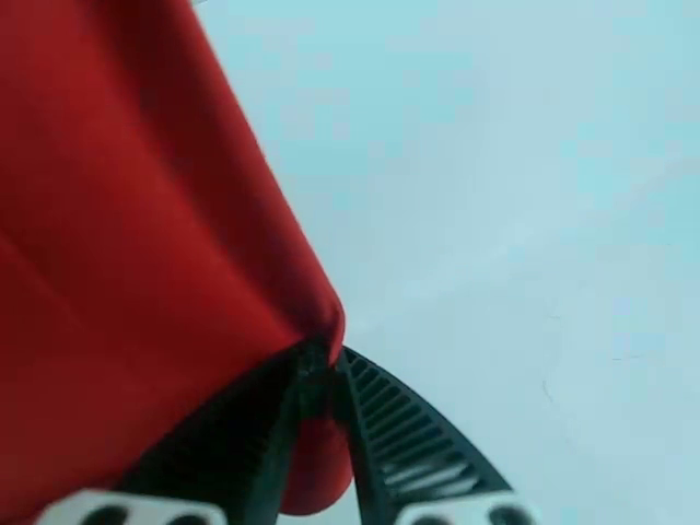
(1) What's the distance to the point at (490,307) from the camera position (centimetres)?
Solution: Looks like 26.4 centimetres.
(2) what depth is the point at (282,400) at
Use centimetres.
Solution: The camera is 10.4 centimetres from the point at (282,400).
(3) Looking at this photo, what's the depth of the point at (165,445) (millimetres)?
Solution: Roughly 88 millimetres.
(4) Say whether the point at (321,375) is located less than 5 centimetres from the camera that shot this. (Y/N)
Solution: N
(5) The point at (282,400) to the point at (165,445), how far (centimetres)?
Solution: Approximately 2.4 centimetres.
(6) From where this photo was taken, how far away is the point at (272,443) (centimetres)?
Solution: It's roughly 9.3 centimetres from the lens.
